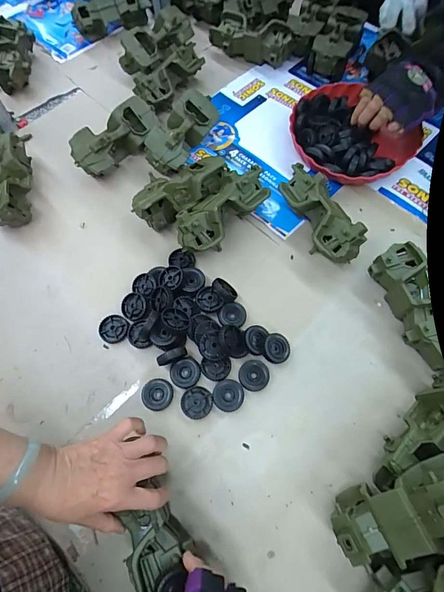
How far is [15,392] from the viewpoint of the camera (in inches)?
20.21

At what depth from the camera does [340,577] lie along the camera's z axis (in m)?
0.415

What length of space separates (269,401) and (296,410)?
0.039 meters

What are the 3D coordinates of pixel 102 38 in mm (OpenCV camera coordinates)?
(-300, -644, 869)

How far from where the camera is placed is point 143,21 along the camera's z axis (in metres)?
0.899

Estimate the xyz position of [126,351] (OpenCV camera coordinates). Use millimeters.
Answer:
(-146, 85, 533)

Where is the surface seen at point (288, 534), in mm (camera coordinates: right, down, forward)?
(83, 299, 434)

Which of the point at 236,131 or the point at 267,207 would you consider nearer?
the point at 267,207

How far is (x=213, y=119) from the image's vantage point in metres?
0.685

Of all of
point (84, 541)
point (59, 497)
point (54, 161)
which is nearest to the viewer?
point (59, 497)

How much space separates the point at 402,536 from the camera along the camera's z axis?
0.362 m

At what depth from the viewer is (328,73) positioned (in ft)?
2.604

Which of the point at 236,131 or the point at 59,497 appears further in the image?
the point at 236,131

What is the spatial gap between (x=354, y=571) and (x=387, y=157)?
649 mm

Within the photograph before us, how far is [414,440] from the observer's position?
0.412m

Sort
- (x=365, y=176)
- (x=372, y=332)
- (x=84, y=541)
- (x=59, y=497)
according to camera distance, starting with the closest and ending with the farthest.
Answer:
(x=59, y=497) < (x=84, y=541) < (x=372, y=332) < (x=365, y=176)

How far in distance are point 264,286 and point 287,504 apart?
31.4cm

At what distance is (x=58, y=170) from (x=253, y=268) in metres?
0.454

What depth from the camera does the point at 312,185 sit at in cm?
57.5

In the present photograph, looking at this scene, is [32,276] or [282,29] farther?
[282,29]

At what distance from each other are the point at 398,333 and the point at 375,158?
1.087 ft

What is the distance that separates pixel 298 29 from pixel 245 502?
0.960 metres

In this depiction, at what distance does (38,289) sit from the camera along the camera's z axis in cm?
59.0
